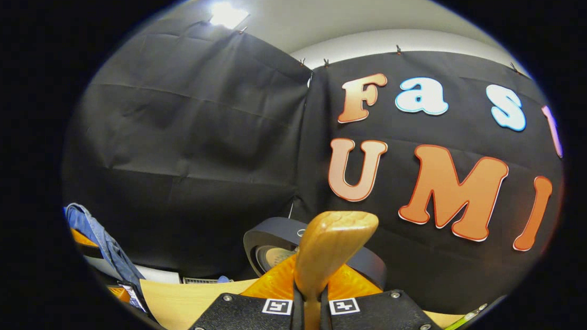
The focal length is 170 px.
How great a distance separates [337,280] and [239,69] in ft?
3.355

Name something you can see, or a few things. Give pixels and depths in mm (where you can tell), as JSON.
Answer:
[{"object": "spoon handle", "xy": [328, 251], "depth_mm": 69}, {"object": "cooker lid", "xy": [286, 243]}]

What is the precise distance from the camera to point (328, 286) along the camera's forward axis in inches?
3.09

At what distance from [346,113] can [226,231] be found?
100.3 centimetres

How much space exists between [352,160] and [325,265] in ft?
2.167

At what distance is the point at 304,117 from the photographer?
3.493ft

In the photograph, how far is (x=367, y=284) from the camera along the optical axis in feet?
0.244

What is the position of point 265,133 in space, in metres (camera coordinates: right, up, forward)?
(-0.157, 0.197, 0.912)

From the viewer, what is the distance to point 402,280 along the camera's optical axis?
0.388 m

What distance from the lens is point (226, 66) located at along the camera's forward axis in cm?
70.4

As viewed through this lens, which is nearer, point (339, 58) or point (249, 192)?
point (249, 192)

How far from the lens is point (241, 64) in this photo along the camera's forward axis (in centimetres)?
76.7

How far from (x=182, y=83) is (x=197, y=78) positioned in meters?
0.083

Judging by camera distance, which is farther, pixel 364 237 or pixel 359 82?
pixel 359 82

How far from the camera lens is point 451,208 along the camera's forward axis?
1.138 ft

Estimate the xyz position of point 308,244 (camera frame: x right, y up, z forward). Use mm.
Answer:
(6, -43, 73)

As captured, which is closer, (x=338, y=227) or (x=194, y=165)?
(x=338, y=227)

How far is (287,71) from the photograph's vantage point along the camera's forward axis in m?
1.018
